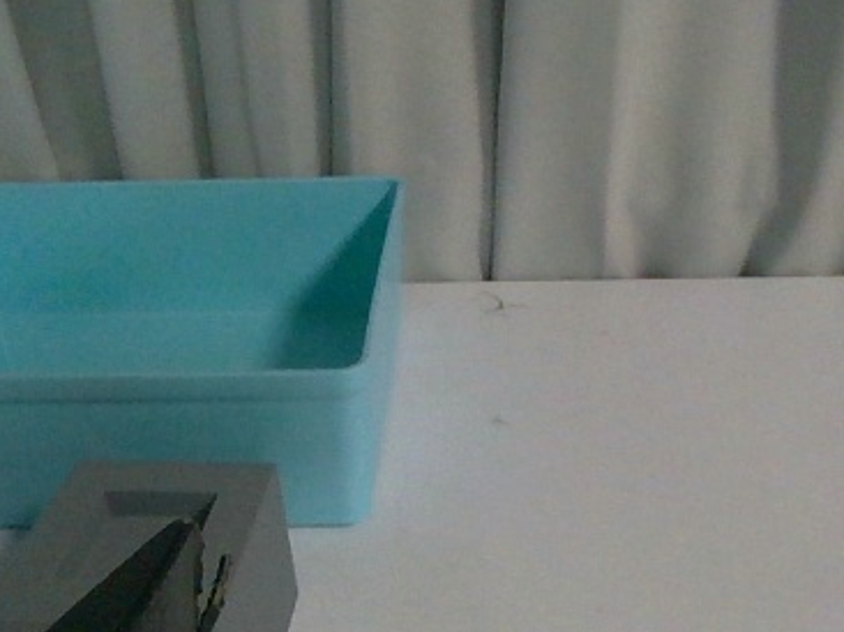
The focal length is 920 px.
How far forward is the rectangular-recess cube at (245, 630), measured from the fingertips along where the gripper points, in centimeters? 17 centimeters
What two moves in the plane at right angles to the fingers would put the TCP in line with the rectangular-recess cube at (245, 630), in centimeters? 9 centimeters to the left and 21 centimeters down
